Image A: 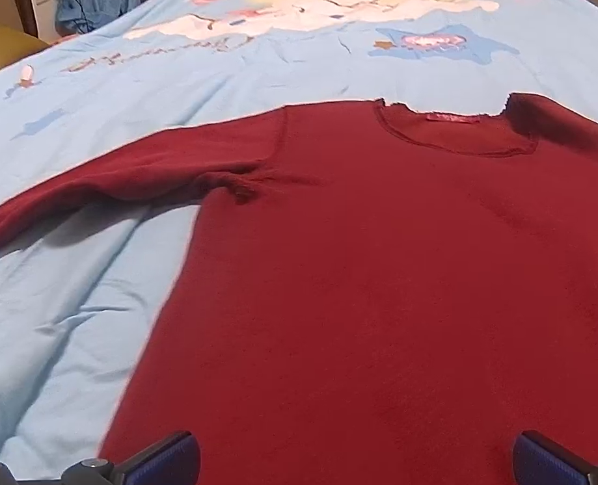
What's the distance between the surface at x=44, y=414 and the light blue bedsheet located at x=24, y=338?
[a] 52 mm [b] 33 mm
[a]
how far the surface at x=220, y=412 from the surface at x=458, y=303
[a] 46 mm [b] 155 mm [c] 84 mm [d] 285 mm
[b]
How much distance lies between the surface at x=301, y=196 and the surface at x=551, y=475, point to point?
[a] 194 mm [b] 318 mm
[b]
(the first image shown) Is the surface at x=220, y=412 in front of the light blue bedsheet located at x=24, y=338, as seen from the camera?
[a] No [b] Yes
[b]
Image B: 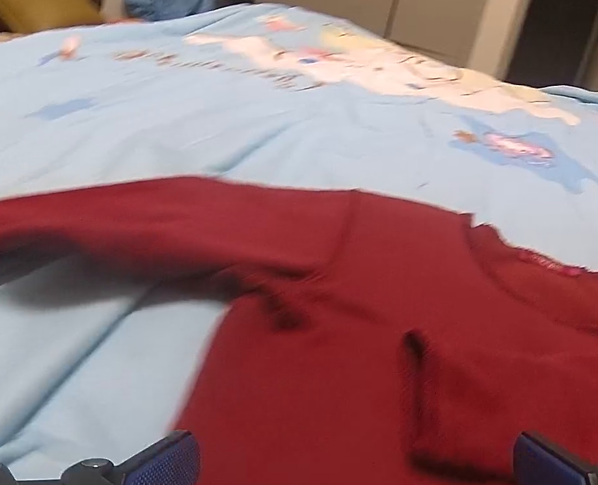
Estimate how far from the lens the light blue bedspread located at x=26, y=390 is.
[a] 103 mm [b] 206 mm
[b]
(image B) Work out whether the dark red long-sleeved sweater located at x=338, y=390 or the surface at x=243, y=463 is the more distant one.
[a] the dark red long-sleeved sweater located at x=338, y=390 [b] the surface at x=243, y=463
[a]
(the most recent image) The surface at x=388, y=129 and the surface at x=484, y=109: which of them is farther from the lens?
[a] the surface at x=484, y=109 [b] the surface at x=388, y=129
[a]
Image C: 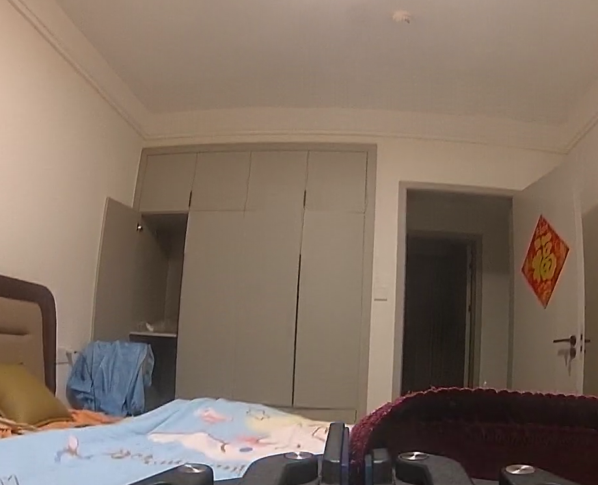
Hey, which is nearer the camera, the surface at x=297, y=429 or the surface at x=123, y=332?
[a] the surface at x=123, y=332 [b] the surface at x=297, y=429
[b]
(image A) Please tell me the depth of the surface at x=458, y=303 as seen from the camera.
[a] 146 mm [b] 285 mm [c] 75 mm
[b]
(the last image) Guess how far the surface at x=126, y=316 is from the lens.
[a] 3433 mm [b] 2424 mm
[a]
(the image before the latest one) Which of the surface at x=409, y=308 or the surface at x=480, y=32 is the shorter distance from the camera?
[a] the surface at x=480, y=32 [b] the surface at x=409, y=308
[b]
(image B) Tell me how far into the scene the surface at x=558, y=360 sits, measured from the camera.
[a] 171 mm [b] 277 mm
[b]
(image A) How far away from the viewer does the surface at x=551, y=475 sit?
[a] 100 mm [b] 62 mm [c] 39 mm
[a]
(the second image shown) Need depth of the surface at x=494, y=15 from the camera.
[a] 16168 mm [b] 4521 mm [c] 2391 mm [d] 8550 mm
[c]
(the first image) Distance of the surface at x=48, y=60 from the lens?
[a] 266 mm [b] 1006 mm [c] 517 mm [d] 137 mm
[b]
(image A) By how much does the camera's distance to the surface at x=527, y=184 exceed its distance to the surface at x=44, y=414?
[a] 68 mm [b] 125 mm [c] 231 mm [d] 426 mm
[b]
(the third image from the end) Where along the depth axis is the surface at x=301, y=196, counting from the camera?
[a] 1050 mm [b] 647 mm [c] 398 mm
[c]
